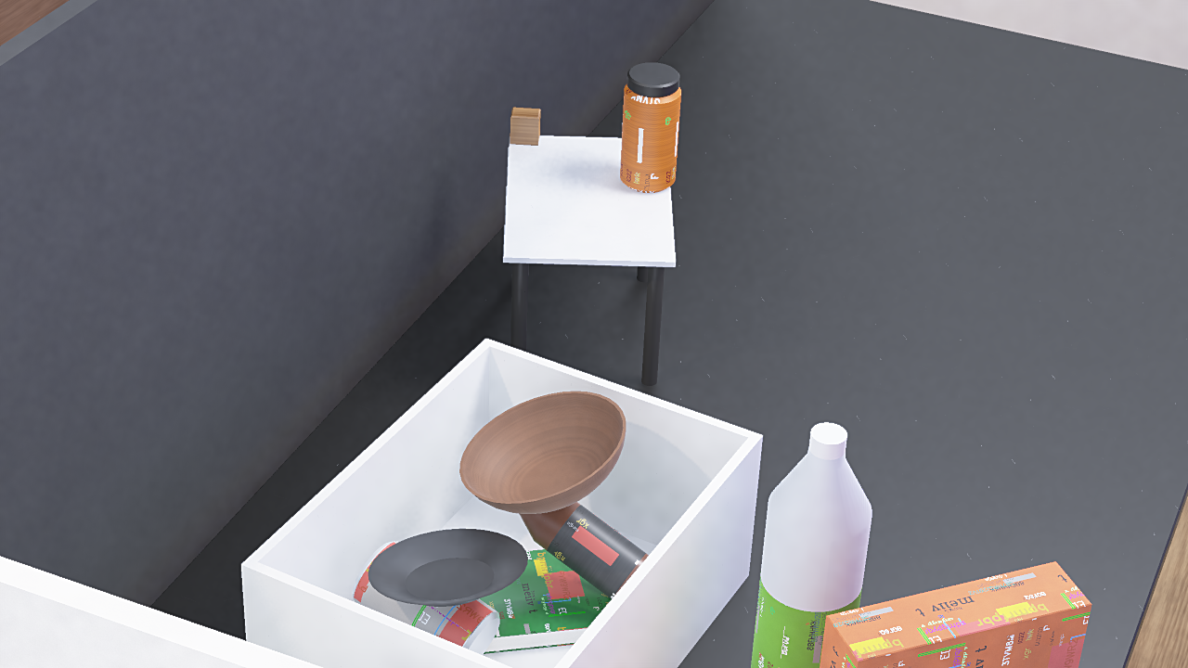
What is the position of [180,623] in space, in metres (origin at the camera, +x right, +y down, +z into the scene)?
(-0.253, 0.178, 1.355)

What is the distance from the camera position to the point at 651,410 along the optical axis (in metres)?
2.095

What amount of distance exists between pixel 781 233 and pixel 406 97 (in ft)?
1.730

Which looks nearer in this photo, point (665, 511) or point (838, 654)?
point (838, 654)

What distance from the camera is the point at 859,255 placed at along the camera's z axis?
2642 millimetres

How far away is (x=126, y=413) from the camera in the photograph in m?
2.024

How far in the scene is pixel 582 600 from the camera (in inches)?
81.73

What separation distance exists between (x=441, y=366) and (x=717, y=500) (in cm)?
52.1

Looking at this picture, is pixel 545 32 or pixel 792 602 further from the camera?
pixel 545 32

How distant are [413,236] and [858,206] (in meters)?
0.577

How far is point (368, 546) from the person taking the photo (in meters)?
2.056

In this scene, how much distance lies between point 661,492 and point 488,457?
182 mm

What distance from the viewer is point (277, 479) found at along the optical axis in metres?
2.246

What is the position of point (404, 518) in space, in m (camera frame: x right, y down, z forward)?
(-0.181, 0.175, 2.105)

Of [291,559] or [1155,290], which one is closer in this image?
[291,559]

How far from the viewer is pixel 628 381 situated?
7.907 feet

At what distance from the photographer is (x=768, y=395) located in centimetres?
239.8
